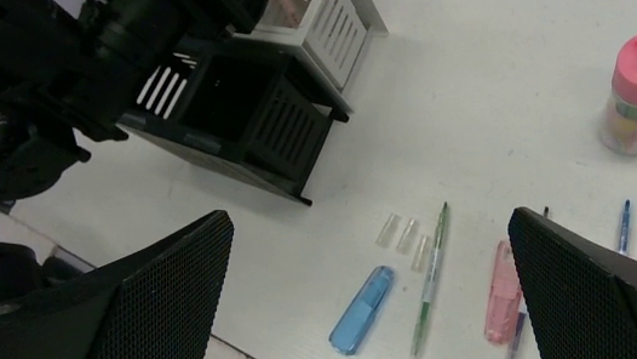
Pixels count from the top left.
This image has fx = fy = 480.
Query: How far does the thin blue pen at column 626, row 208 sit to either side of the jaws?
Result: right by 21.2 centimeters
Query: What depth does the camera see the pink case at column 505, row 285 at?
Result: approx. 39.9 centimeters
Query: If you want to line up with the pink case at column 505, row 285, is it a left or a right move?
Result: right
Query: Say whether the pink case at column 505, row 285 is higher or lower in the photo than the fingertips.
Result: lower
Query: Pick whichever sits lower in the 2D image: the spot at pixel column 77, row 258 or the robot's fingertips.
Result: the spot at pixel column 77, row 258
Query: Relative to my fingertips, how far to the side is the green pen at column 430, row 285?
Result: right by 5.1 centimeters
